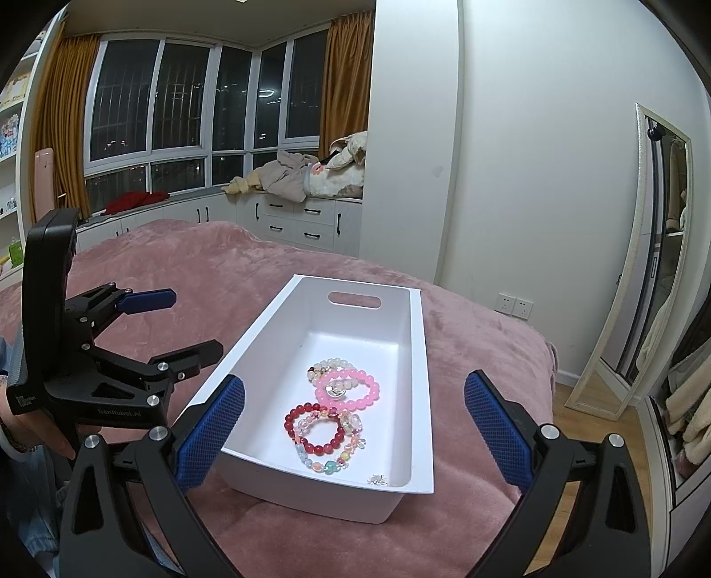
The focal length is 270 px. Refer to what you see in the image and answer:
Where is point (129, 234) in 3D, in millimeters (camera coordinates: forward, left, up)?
(953, 1086, 297)

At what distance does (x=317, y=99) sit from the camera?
6.495 ft

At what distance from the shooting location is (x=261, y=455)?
0.764 ft

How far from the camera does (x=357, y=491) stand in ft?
0.46

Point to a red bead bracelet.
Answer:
[316, 427]

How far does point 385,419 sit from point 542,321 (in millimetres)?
1124

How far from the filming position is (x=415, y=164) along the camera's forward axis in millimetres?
985

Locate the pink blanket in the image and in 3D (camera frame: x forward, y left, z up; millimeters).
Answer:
[187, 262], at (622, 445, 87)

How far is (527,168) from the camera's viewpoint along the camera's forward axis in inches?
33.59

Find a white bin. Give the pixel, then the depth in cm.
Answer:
[413, 320], 30.3 cm

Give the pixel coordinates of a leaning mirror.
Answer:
(640, 276)

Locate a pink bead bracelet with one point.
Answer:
(349, 387)

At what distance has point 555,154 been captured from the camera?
30.02 inches

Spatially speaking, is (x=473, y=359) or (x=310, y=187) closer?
(x=473, y=359)

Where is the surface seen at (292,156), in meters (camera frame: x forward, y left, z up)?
(1.938, 0.500, 1.109)

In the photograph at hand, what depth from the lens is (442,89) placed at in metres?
0.79

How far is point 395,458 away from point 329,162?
62.14 inches

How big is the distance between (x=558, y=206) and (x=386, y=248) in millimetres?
791

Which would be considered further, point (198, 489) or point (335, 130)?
point (335, 130)

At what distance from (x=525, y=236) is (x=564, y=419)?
33.35 inches

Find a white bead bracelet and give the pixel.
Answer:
(331, 366)

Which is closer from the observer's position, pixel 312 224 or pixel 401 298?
pixel 401 298

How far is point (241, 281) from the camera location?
0.58 m
